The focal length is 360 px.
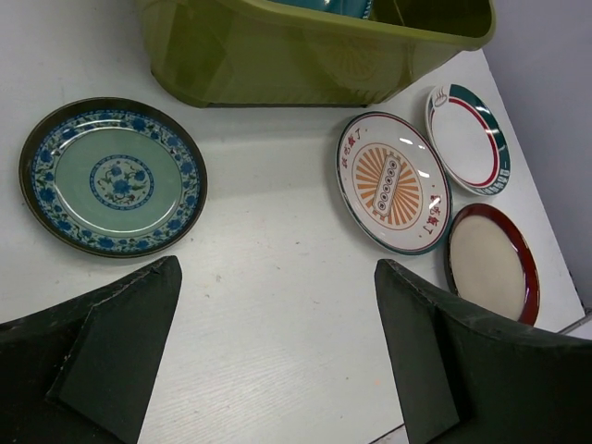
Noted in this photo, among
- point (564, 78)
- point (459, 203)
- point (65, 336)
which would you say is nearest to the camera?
point (65, 336)

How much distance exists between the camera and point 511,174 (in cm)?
65.0

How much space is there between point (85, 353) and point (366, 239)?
39.5 centimetres

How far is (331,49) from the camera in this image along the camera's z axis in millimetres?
318

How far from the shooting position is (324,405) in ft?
1.20

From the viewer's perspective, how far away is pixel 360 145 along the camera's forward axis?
47.8 centimetres

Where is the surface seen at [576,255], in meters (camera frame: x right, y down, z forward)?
(0.556, 0.058, 0.693)

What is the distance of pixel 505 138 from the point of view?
26.59 inches

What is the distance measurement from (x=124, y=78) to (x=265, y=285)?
0.822 feet

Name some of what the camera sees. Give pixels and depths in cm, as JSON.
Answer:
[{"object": "small blue-patterned teal plate", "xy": [113, 178], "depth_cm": 32.5}, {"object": "orange sunburst plate", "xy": [393, 182], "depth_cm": 49.2}]

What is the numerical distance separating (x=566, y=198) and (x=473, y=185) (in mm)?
281

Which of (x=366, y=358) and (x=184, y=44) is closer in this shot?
(x=184, y=44)

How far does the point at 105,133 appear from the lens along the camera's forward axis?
1.086 feet

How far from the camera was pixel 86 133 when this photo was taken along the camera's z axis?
32.2cm

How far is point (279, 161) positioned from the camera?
420 mm

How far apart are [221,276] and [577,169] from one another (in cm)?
70.5

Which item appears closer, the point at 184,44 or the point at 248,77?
the point at 184,44

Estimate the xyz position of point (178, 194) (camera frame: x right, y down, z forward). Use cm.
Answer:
(-10.6, -3.0, 34.9)
